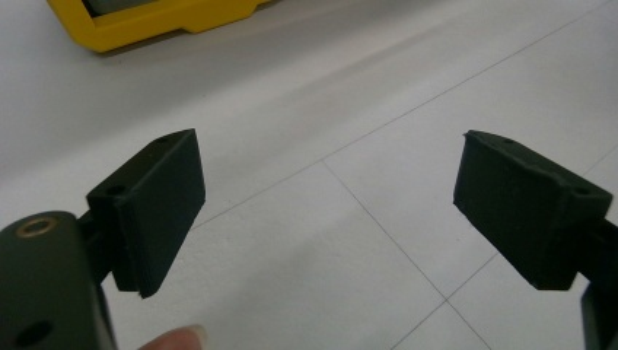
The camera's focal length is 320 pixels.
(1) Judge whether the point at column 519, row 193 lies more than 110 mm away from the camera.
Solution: no
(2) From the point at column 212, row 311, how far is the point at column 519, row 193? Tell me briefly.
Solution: 118 mm
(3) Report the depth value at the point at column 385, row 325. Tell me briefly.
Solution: About 130 mm from the camera.
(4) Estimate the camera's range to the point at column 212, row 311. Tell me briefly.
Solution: Somewhere near 130 mm.
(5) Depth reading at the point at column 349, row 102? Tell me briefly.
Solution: Around 208 mm.
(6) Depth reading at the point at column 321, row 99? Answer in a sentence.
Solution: I'd say 208 mm.
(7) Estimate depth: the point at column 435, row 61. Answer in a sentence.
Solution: I'd say 237 mm.
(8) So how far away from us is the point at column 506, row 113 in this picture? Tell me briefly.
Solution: Depth: 208 mm.
